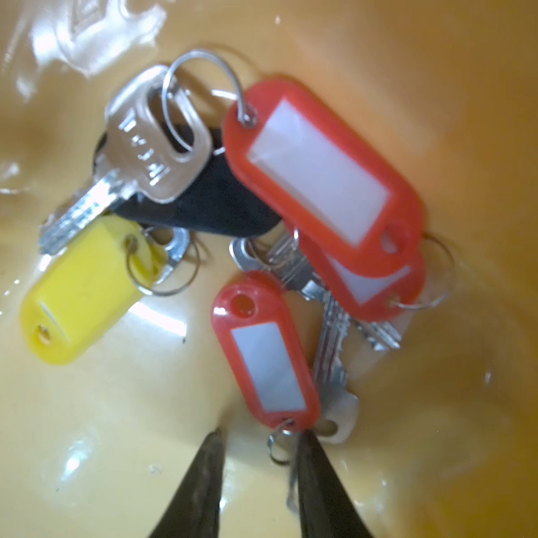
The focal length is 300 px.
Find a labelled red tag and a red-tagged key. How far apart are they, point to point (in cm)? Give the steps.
Labelled red tag: at (362, 294), depth ≈ 7.5 cm
Red-tagged key: at (252, 320), depth ≈ 7.9 cm
Gap across the image ≈ 2.8 cm
Depth gap = 7.9 − 7.5 = 0.4 cm
Total distance = √(gap across the image² + depth gap²) = √(2.8² + 0.4²) = 2.8 cm
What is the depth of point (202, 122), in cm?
6.8
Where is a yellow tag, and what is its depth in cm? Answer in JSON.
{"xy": [84, 294], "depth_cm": 8.2}
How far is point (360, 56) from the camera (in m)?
0.068
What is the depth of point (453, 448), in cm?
9.4
